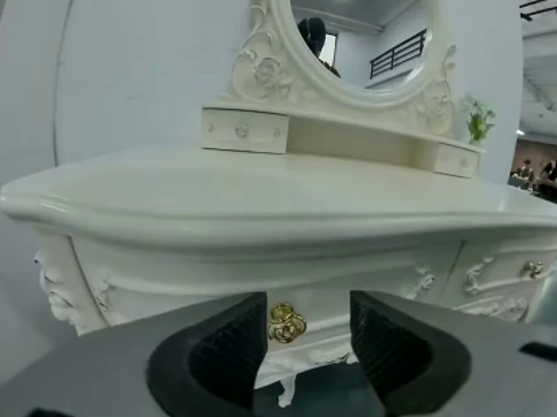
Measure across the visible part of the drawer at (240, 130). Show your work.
True size ≈ 17.0 cm
Endpoints: (202, 127), (287, 134)
Apparent size = √((287 − 202)² + (134 − 127)²) = 85 px
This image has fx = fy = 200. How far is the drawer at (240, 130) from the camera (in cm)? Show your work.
Depth = focal length × true size ÷ apparent size = 200 × 17.0 ÷ 85 = 40.0 cm
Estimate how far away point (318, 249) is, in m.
0.125
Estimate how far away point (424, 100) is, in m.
0.534
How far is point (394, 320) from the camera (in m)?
0.062
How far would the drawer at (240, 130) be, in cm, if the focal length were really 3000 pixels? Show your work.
Depth = focal length × true size ÷ apparent size = 3000 × 17.0 ÷ 85 = 600.0 cm
